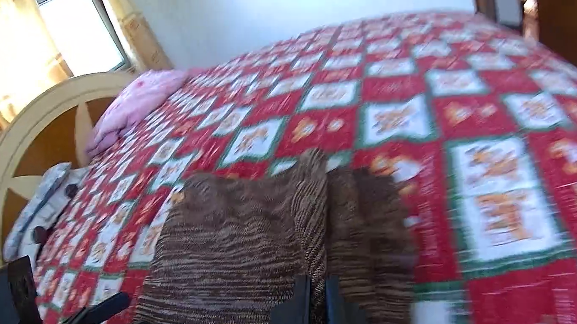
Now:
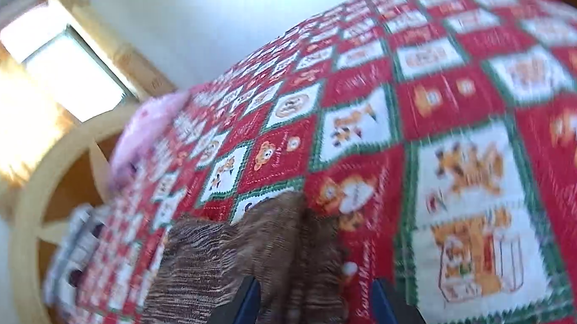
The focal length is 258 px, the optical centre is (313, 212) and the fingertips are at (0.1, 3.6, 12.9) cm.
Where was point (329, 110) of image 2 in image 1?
[370, 104]
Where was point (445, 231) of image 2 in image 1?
[482, 200]
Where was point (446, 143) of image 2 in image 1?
[476, 145]
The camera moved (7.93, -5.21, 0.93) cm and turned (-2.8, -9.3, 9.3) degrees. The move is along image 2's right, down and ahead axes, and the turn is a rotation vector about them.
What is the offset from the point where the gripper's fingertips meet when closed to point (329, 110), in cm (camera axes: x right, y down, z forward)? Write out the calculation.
Same point in image 1: (370, 104)
Lens distortion: small
Corrected for the turn = (370, 104) rotated by (2.8, 9.3, -9.3) degrees = (397, 72)
Disparity in x = 397 - 329 = 68 px
Pixels from centre = 397 - 313 = 84 px
Depth = (focal length * move right - pixels from centre * move ahead) / disparity = (258 * 7.93 - 84 * 0.93) / 68 = (2045.94 - 78.12) / 68 = 1967.82 / 68 = 28.9 cm
Right of the camera: about 1.9 cm
Down from the camera: about -12.2 cm
Offset = (right, down, depth) - fingertips = (1.9, -12.2, 28.9) - (0.1, 3.6, 12.9) = (1.8, -15.8, 16.0) cm
Between the fingers? no
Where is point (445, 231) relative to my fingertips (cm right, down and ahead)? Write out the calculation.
Same point in image 1: (482, 200)
Lens distortion: too large to triangulate
Estimated depth: about 13.7 cm
Right of the camera: about 7.7 cm
Down from the camera: about 1.1 cm
Offset = (right, down, depth) - fingertips = (7.7, 1.1, 13.7) - (0.1, 3.6, 12.9) = (7.6, -2.5, 0.8) cm
Between the fingers? no
